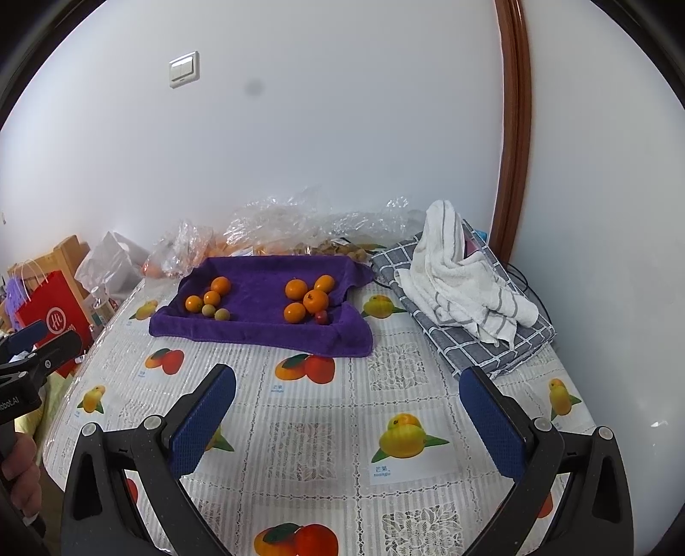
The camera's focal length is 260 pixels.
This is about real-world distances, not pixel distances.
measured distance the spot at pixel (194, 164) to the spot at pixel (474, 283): 27 inches.
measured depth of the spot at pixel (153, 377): 13 inches.
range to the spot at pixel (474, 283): 14 inches.
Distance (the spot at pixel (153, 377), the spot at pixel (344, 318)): 13 inches.
